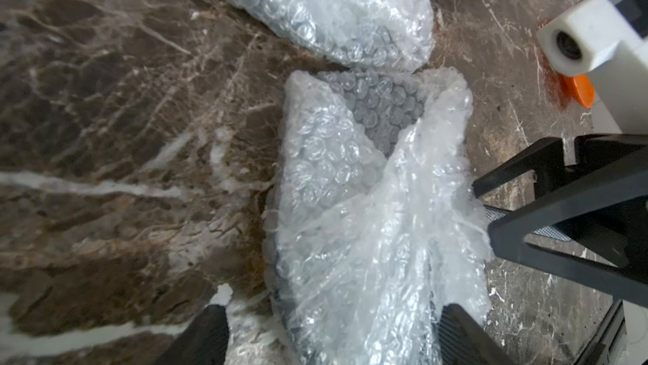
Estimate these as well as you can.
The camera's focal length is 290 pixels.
left-right and up-down from the gripper's centerline to the dark grey dinner plate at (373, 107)	1.9 cm right; 4.7 cm up
the dark grey dinner plate approach depth from the fingertips	6.3 cm
